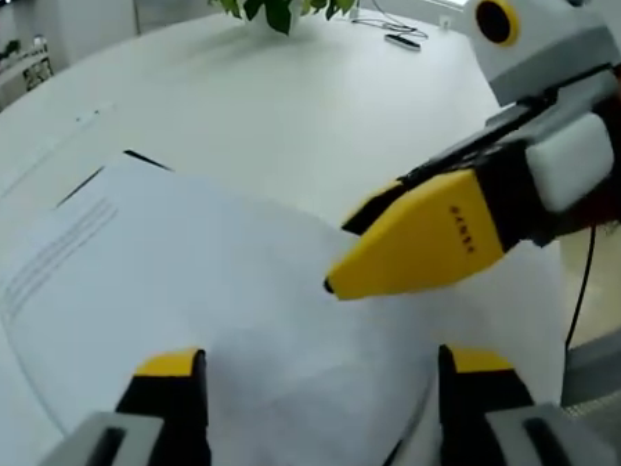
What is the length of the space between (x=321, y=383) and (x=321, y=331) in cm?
2.8

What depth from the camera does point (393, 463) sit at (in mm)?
107

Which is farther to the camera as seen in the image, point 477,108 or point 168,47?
point 168,47

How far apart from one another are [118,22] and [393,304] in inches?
120.29

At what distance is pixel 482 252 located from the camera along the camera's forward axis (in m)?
0.070

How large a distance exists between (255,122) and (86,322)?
25.2cm

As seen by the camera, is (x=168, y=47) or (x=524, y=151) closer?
(x=524, y=151)

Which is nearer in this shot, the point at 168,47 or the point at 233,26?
the point at 168,47

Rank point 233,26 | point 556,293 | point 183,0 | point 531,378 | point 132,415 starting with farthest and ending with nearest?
point 183,0
point 233,26
point 556,293
point 531,378
point 132,415

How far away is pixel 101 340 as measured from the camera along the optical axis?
5.01 inches

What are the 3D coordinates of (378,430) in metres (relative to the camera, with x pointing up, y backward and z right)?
(-0.092, -0.110, 0.030)

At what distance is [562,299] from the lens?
0.546 ft

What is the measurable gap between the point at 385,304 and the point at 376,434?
72mm

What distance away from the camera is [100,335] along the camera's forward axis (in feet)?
0.424

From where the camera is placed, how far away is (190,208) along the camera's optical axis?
198mm

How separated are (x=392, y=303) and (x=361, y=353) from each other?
35mm

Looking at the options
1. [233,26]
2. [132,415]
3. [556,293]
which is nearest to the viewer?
[132,415]

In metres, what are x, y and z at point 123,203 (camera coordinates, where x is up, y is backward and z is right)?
(0.021, -0.198, -0.150)

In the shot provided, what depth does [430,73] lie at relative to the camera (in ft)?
1.583

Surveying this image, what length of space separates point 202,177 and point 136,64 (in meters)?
0.503

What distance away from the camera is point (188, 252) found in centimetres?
17.3

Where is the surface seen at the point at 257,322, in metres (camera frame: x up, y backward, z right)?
(-0.047, -0.146, -0.028)

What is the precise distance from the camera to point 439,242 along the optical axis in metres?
0.074
